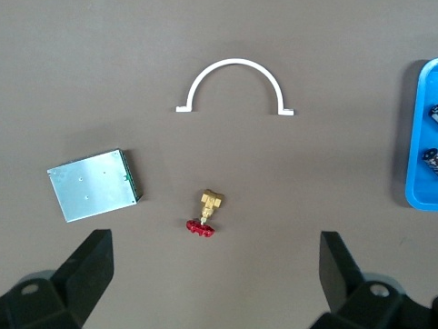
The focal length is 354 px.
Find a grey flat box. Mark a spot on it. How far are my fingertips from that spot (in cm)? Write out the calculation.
Where the fingertips would meet: at (216, 250), depth ≈ 16.4 cm
Grey flat box: at (92, 184), depth ≈ 59.8 cm
Forward = object depth - fingertip depth = 59.8 - 16.4 = 43.4 cm
Right of the fingertips ≈ -23.8 cm
Down from the fingertips ≈ 5.3 cm
Total distance = √(forward² + right² + down²) = √(43.4² + (-23.8)² + 5.3²) = 49.8 cm
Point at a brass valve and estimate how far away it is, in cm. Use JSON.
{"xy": [205, 216], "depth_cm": 61.4}
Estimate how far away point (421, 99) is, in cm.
57.9
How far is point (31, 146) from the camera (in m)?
0.624
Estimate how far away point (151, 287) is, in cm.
65.9
